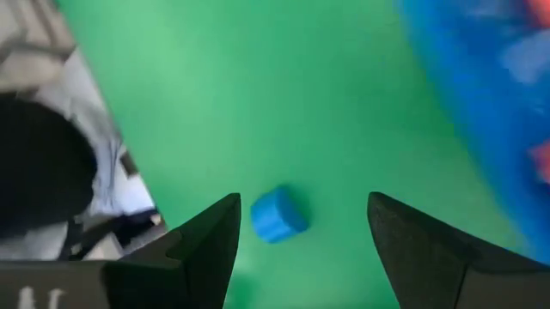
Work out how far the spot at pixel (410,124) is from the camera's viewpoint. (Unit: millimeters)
154 mm from the camera.

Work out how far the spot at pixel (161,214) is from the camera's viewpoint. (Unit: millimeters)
298 mm from the camera.

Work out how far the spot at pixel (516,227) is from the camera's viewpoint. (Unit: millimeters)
144 mm from the camera.

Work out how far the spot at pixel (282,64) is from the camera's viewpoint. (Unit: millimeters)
181 mm from the camera.

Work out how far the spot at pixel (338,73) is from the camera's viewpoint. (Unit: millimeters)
165 mm from the camera.

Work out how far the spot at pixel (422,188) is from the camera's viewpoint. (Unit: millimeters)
161 mm from the camera.

